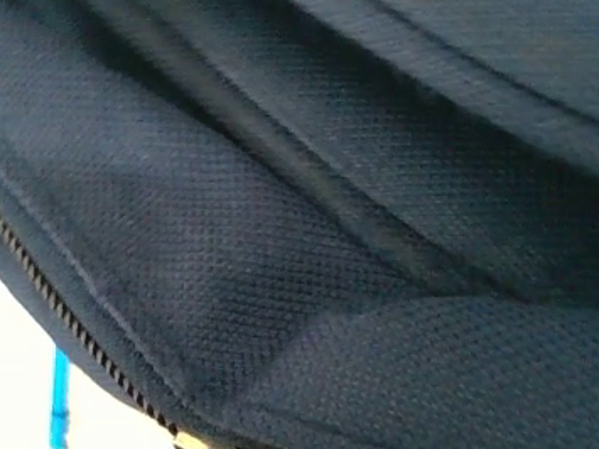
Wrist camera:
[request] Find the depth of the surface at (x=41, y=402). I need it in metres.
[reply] ~0.273 m
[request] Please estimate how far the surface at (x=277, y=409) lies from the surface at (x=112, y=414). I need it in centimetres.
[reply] ~20.1 cm
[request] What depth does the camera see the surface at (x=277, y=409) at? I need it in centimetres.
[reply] ~7.1 cm
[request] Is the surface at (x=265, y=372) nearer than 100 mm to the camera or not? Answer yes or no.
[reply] Yes
